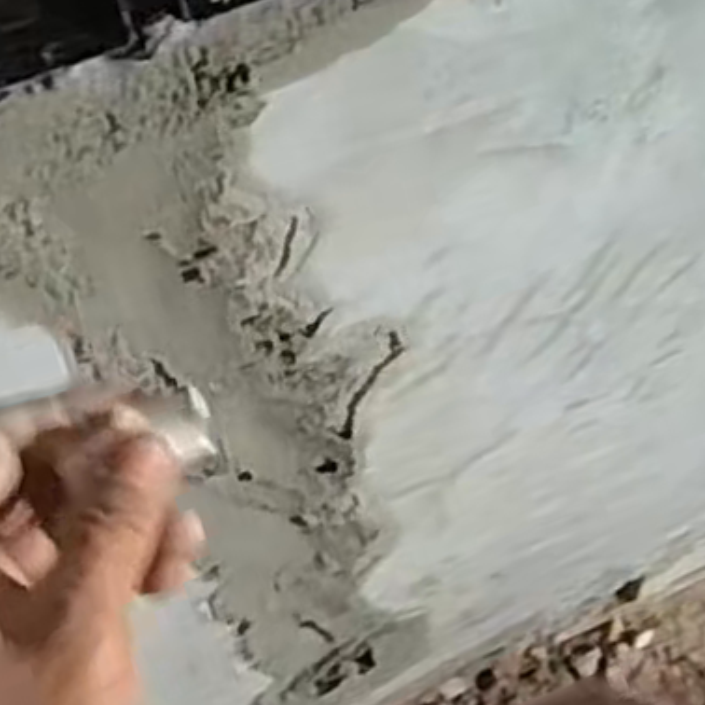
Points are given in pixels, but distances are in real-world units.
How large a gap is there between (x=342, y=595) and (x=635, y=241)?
14.99 inches

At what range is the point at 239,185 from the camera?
1.558ft

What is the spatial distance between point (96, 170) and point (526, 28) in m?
0.167

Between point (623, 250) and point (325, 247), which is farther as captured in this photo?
point (623, 250)

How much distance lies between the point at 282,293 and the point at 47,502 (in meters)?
0.194

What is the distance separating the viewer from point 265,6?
0.402 meters

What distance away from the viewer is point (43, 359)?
0.504 m

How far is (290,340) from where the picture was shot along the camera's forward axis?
1.942 ft

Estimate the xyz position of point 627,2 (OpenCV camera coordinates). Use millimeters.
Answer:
(112, -144, 482)

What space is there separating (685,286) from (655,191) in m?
0.137

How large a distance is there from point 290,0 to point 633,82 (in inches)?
7.57

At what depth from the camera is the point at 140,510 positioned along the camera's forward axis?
1.180 ft

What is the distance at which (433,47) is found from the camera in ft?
1.476

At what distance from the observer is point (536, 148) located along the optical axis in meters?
0.536

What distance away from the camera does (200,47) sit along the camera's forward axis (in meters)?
0.409

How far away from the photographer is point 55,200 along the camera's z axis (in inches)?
17.24

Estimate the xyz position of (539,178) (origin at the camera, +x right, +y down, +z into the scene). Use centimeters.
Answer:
(8.7, -8.1, 55.6)

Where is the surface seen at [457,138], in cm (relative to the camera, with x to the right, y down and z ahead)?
(4.4, -8.9, 50.2)

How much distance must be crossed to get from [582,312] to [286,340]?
211 millimetres
